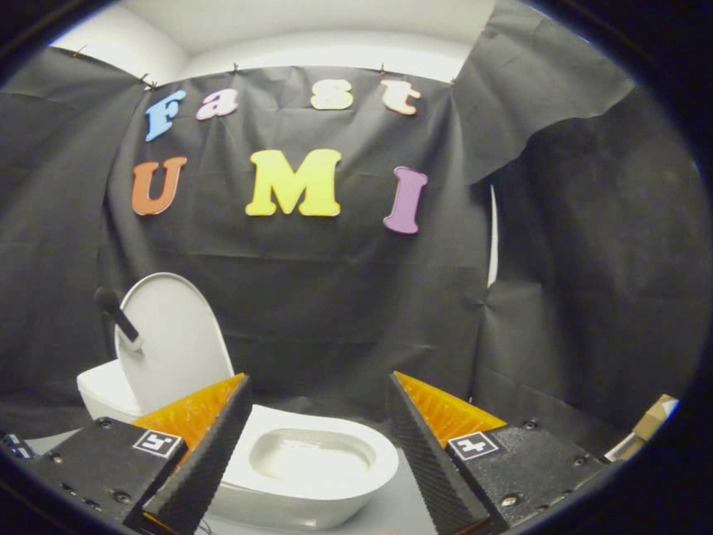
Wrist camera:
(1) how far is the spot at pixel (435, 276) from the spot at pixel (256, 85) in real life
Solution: ~1488 mm
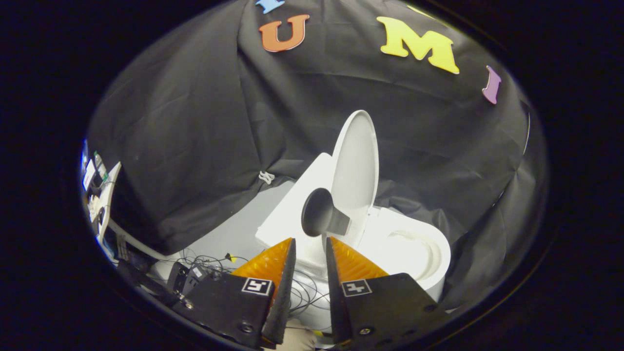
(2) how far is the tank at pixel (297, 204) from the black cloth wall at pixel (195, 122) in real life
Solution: ~901 mm
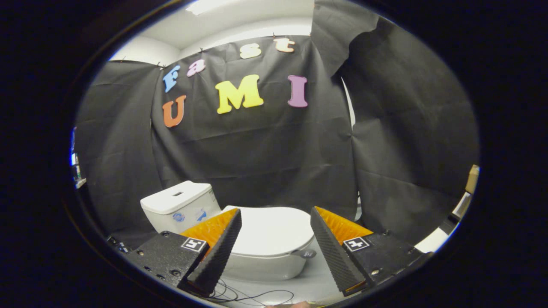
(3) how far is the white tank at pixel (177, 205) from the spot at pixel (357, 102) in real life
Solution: ~1167 mm
